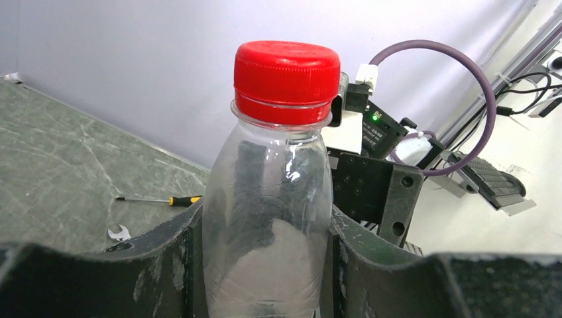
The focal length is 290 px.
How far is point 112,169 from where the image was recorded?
0.605m

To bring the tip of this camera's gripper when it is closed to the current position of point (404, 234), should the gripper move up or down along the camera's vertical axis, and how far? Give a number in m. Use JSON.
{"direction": "down", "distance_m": 0.034}

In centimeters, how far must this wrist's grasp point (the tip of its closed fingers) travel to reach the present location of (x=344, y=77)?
11.3

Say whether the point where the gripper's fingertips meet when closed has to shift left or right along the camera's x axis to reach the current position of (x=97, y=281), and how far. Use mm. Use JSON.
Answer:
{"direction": "left", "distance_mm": 24}

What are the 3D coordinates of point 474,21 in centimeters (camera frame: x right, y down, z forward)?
(41.2, -29.5, 59.9)

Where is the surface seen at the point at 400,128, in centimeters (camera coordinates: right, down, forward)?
(11.7, -3.2, 27.6)

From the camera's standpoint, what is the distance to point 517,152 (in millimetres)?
797

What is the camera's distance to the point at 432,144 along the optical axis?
0.508 metres

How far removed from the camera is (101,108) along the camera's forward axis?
2.413ft

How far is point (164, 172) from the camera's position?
0.673 m

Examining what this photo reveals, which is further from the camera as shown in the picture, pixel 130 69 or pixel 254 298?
pixel 130 69

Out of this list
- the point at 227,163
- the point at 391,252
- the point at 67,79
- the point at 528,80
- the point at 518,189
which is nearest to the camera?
the point at 391,252

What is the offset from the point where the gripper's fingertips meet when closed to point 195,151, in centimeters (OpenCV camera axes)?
(-22.8, -4.4, 63.9)

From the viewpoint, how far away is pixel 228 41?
63.9cm

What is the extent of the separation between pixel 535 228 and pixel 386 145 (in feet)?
3.393

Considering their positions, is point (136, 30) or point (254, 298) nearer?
point (254, 298)

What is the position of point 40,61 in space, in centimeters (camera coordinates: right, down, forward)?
(-57.8, -24.0, 68.2)

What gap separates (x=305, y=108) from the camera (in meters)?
0.083

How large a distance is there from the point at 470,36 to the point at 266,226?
726 mm

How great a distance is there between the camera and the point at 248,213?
93mm

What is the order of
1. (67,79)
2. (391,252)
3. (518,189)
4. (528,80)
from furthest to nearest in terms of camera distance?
(518,189), (67,79), (528,80), (391,252)

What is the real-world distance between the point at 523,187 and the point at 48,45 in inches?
50.55

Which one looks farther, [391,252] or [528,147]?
[528,147]

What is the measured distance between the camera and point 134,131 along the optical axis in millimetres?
764

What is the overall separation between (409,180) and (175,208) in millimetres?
520

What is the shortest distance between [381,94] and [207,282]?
0.689 m

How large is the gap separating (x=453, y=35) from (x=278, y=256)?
708 millimetres
